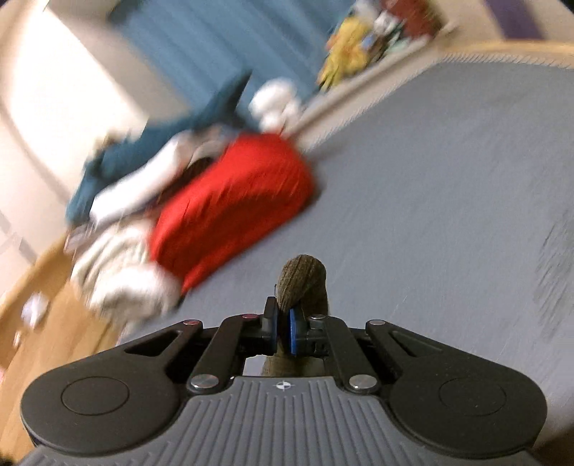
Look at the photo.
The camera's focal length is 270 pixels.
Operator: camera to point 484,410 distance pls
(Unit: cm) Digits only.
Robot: 3.8
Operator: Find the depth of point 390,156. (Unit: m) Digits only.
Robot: 0.632
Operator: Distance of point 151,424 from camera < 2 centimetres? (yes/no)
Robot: No.
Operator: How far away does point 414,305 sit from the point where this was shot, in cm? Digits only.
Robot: 30.2
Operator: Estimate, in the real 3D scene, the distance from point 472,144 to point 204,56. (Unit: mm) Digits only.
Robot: 1832
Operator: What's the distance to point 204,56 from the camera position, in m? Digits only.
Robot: 1.510
